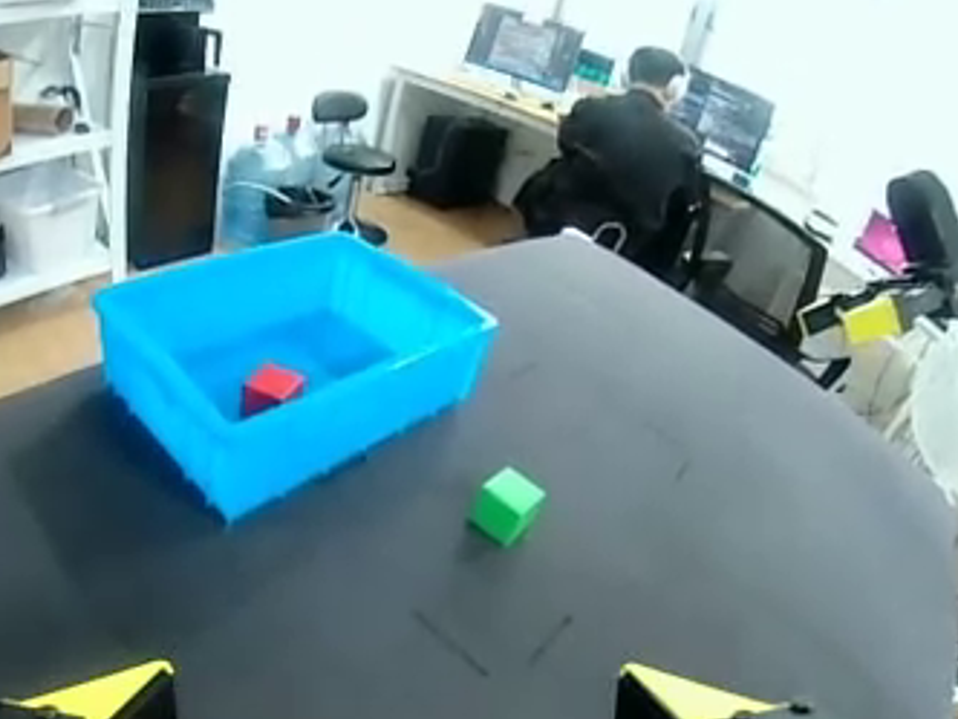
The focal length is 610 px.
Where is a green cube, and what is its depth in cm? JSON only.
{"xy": [506, 506], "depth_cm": 34.5}
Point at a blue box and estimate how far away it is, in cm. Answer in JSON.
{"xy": [203, 454], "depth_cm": 31.3}
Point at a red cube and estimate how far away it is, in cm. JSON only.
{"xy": [272, 382], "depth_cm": 37.3}
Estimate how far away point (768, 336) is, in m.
1.402
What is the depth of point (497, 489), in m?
0.350
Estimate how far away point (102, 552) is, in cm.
29.7
